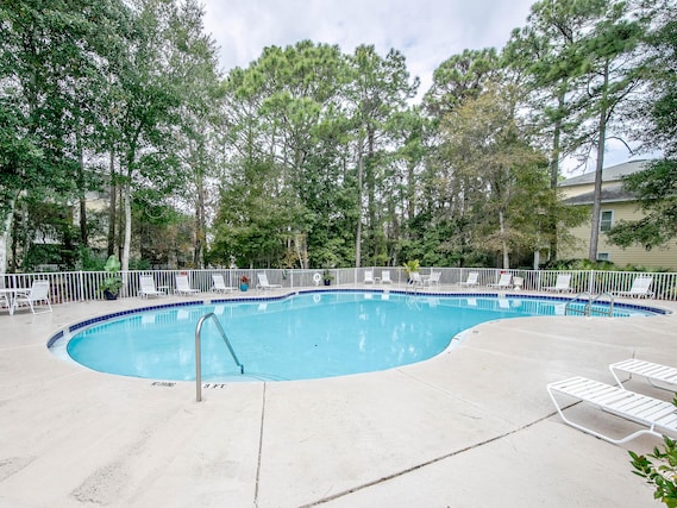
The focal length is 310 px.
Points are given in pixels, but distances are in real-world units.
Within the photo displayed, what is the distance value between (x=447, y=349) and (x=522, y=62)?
15.3 metres

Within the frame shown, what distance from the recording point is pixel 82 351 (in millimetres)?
5488

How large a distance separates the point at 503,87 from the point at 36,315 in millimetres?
17801

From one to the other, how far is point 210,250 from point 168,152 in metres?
5.49

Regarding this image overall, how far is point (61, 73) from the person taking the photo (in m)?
8.49

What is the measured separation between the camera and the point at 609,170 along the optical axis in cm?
1889

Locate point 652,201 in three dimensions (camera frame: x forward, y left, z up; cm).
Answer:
(1213, -1169, 195)

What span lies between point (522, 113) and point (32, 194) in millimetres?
18004

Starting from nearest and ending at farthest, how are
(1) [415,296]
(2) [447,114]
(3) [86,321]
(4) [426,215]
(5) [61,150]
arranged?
(3) [86,321] < (5) [61,150] < (1) [415,296] < (2) [447,114] < (4) [426,215]

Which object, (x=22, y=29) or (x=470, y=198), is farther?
(x=470, y=198)

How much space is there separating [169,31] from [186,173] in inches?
209

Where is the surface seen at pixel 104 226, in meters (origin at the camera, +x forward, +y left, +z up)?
(15.76, 12.07, 1.40)

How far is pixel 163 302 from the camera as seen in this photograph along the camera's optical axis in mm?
9341

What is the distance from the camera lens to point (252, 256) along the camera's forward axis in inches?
618

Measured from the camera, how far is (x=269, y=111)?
46.3 feet

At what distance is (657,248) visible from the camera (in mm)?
14876

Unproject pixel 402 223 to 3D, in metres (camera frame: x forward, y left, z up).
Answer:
(19.31, -3.89, 1.88)

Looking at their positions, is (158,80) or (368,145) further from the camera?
(368,145)

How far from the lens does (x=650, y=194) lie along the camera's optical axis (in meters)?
12.1

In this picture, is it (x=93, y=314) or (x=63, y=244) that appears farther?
(x=63, y=244)

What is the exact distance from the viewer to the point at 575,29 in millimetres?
13668

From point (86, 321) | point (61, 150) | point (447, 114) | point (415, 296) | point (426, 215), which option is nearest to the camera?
point (86, 321)

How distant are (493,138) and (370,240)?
819cm
